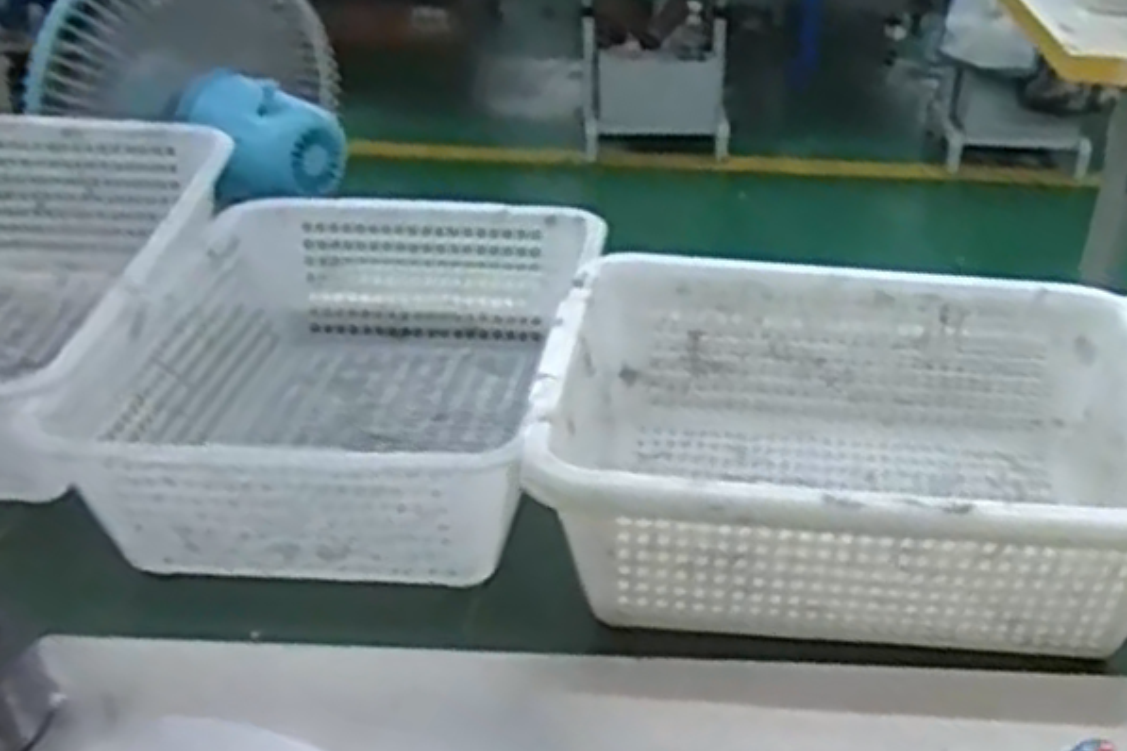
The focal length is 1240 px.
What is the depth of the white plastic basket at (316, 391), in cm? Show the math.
Opposite edges: (31, 409), (528, 406)
Physical size ≈ 35.0 cm
Size in the image = √((528 - 31)² + (409 - 406)²) = 497 px
Depth = focal length × physical size / size in the image = 1240 × 35.0 / 497 = 87.3 cm
